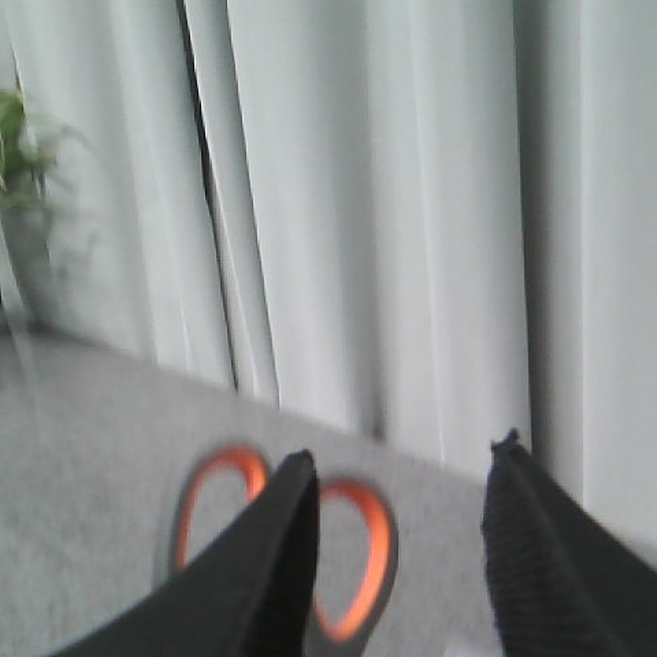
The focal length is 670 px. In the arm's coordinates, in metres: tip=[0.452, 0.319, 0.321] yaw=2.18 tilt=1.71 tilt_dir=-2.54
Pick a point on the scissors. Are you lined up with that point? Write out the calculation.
Scissors: at (342, 637)
Spot straight below the gripper: below the picture
Error right in the picture ≈ -0.025 m
Error up in the picture ≈ 0.061 m
Picture right, in the arm's axes = (cos(yaw), sin(yaw)) = (cos(2.18), sin(2.18)) = (-0.572, 0.820)
Picture up, in the arm's axes = (-sin(yaw), cos(yaw)) = (-0.820, -0.572)
Move = error right × picture right + error up × picture up = -0.025 × (-0.572, 0.820) + 0.061 × (-0.820, -0.572) = (-0.036, -0.055) m
Goal = tip + move = (0.452, 0.319) + (-0.036, -0.055) = (0.416, 0.264) m
Length of the move = √((-0.036)² + (-0.055)²) = 0.066 m
Lined up (within 0.02 m)? 0.066 ≥ 0.02, so no
